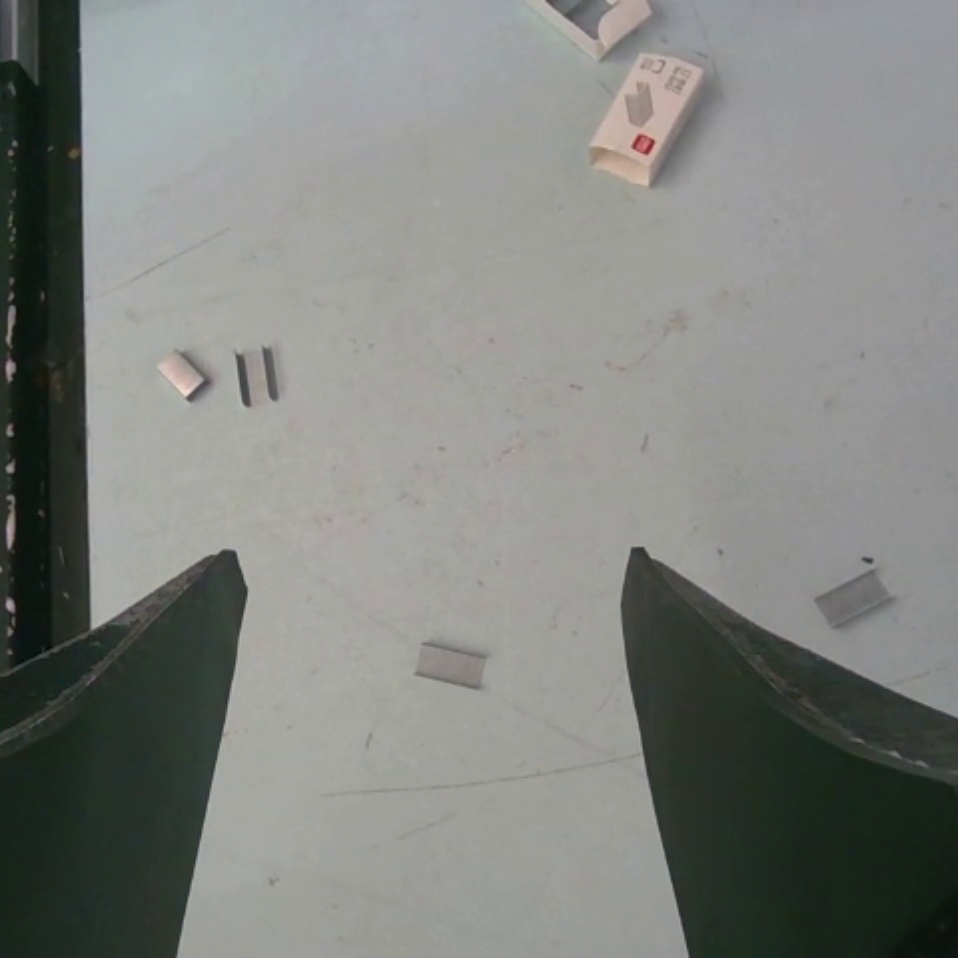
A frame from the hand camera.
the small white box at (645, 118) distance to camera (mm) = 375
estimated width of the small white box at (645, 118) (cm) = 3.1
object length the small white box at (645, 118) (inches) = 2.3
